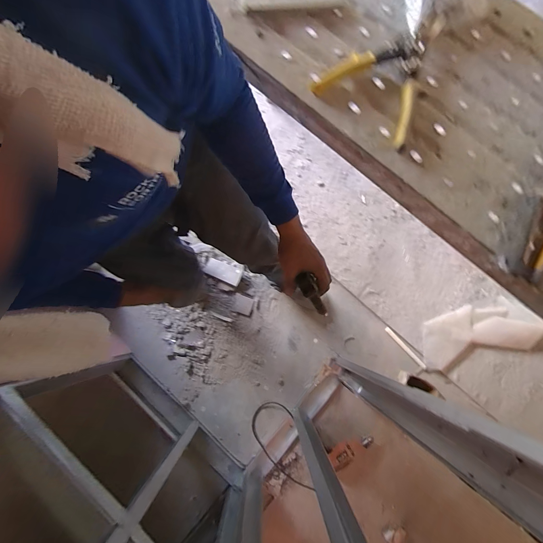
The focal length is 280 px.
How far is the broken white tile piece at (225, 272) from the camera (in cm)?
125.0
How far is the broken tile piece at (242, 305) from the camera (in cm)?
124.0
